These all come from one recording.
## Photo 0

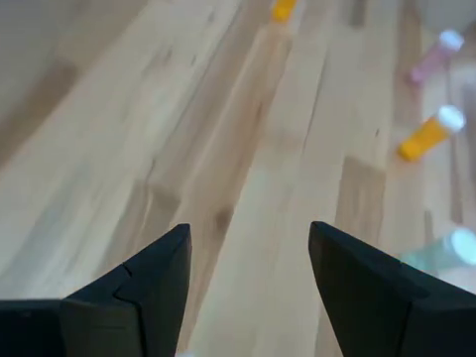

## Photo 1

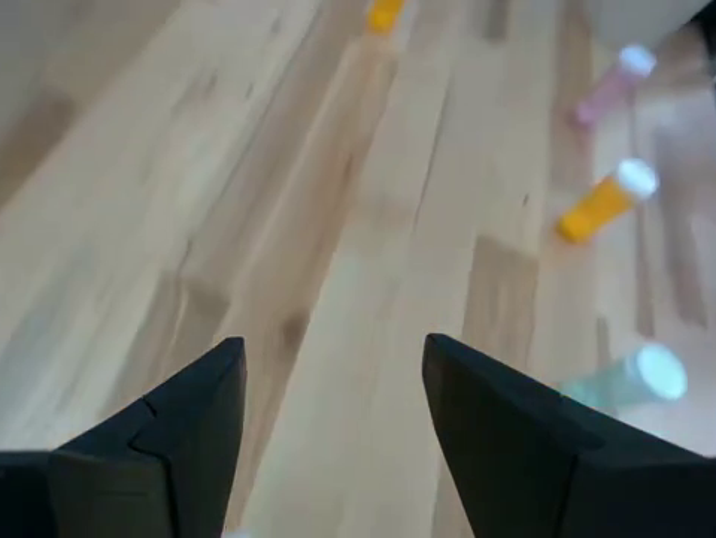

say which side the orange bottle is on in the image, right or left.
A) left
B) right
B) right
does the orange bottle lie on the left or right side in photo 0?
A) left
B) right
B) right
